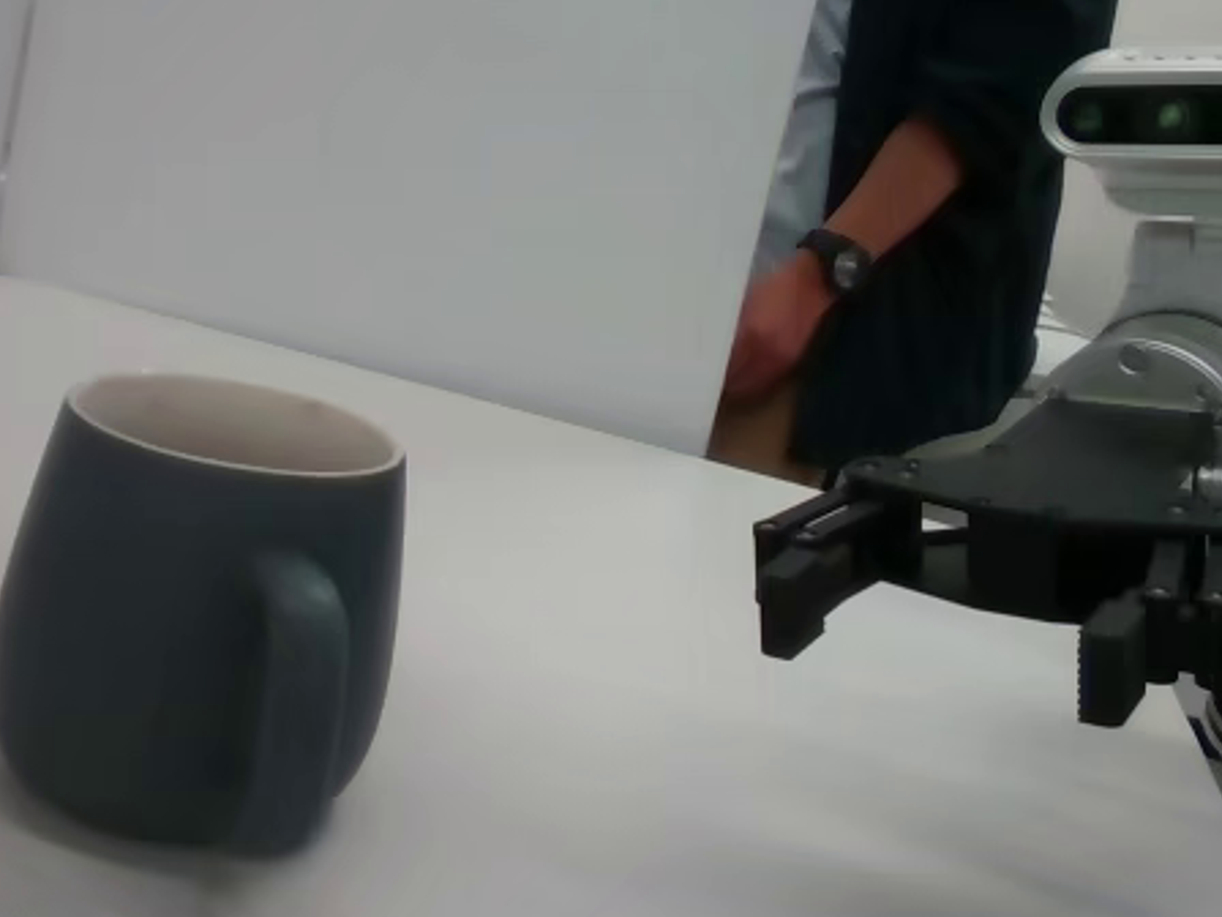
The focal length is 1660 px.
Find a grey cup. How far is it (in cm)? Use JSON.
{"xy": [192, 653], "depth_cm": 35.9}
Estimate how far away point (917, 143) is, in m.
1.443
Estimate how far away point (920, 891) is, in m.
0.415
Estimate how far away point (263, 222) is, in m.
0.862
